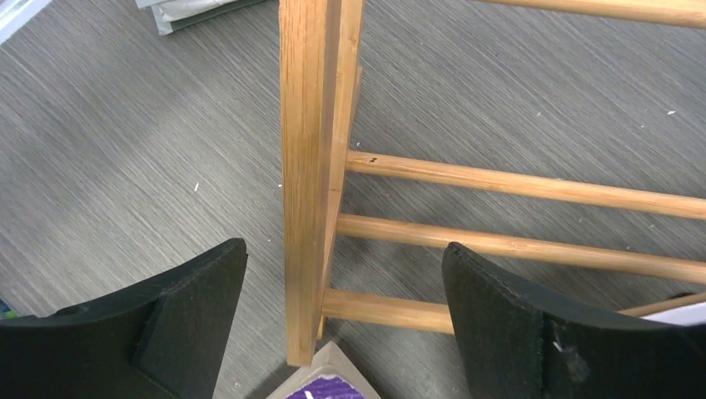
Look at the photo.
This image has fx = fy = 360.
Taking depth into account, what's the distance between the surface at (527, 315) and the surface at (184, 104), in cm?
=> about 31.0 cm
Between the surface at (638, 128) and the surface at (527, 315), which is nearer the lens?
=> the surface at (527, 315)
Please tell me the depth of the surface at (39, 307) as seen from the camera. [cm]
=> about 28.5 cm
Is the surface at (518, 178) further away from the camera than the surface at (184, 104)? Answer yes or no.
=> no
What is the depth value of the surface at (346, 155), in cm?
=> about 23.8 cm
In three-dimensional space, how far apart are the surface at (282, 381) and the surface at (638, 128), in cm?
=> about 36.0 cm
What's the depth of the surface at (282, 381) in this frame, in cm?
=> about 27.6 cm
